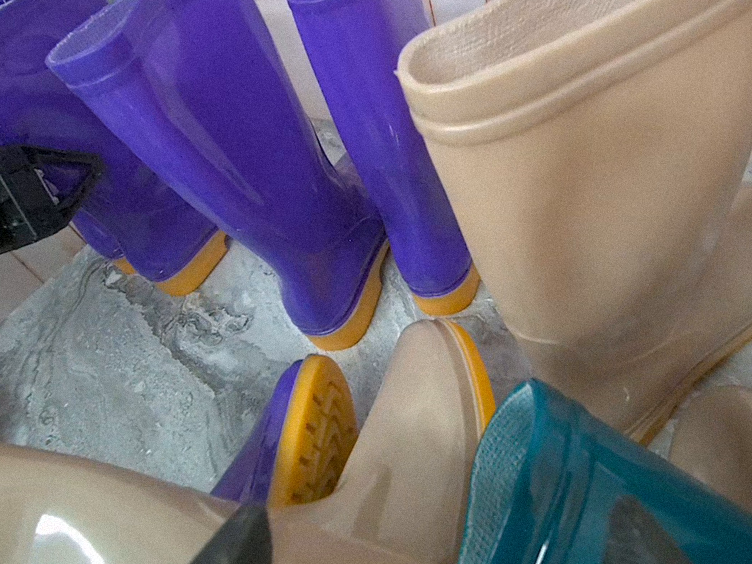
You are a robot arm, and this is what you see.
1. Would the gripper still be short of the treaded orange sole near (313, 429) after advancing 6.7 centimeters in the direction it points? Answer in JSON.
{"answer": true}
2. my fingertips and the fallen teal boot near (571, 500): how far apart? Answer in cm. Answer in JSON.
{"answer_cm": 5.3}
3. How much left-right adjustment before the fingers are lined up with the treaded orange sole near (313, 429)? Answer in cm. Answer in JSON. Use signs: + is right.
{"right_cm": -7.9}
